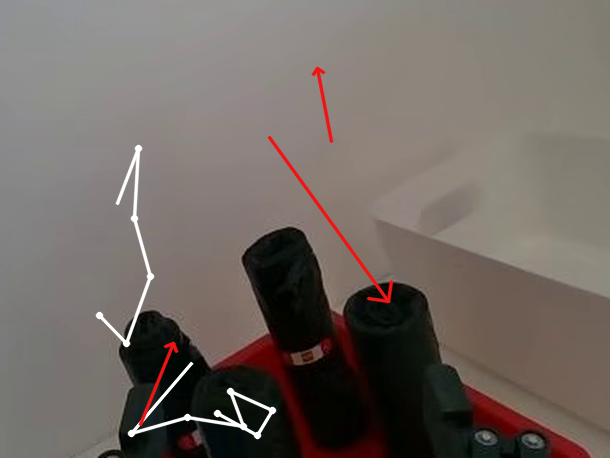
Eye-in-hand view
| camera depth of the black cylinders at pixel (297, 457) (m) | 0.300 |
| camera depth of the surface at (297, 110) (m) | 0.567 |
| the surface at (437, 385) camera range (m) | 0.164 |
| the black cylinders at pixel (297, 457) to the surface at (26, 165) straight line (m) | 0.294 |
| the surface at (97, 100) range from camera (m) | 0.473 |
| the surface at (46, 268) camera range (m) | 0.479 |
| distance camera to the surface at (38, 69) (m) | 0.446 |
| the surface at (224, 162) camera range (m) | 0.541 |
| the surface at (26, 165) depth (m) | 0.456 |
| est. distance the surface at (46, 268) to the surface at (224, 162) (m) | 0.166 |
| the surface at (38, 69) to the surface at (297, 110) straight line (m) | 0.222 |
